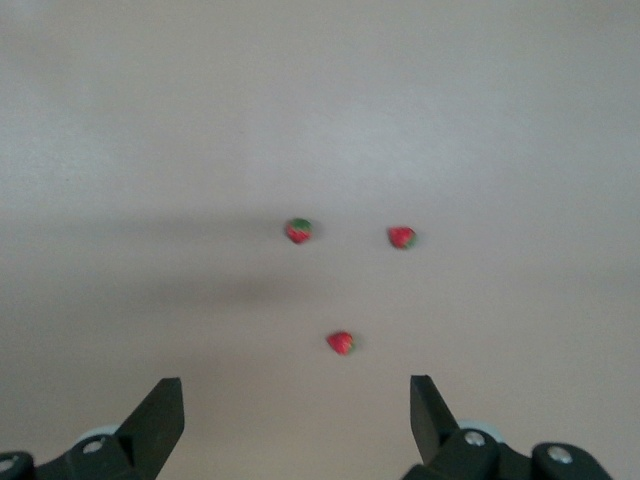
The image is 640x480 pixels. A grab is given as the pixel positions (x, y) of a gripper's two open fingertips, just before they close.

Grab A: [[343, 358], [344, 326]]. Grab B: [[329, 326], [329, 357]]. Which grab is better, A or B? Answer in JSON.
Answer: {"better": "A", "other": "slips"}

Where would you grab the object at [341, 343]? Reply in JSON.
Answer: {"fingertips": [[325, 344], [360, 340]]}

